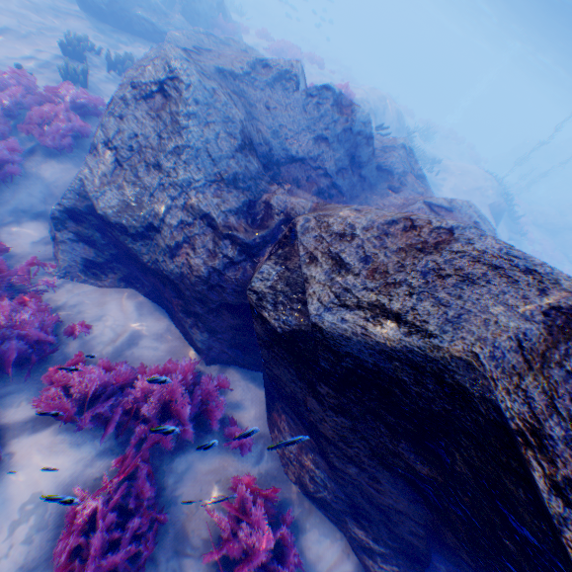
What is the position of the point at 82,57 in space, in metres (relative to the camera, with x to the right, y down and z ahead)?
(-6.91, -7.77, 10.58)

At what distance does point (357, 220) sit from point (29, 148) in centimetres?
799

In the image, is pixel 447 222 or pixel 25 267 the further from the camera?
pixel 25 267

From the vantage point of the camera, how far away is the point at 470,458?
7.37ft

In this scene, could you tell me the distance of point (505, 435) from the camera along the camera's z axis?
6.27ft

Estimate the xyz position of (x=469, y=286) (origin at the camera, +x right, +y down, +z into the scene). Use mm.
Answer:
(1320, -4, 2272)

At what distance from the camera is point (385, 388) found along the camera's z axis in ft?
8.48

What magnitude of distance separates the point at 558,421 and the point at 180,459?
3.99 metres

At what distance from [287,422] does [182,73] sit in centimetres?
613

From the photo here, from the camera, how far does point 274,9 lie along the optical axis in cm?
4109

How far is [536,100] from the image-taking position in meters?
62.5

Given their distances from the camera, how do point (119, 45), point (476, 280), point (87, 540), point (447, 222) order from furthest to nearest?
point (119, 45) > point (87, 540) > point (447, 222) > point (476, 280)

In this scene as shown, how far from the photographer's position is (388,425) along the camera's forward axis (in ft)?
9.29

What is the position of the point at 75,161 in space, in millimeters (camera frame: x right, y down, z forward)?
(-4916, -2921, 7326)

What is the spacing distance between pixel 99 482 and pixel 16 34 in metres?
13.9

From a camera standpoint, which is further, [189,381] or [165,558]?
[189,381]

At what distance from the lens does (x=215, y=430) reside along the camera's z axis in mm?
4550

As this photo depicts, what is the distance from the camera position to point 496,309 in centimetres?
207

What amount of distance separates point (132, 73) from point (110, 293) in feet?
14.3

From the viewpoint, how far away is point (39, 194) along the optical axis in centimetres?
678

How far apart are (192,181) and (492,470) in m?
5.12

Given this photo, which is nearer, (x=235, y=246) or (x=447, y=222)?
(x=447, y=222)

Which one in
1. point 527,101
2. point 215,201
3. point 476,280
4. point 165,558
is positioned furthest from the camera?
point 527,101
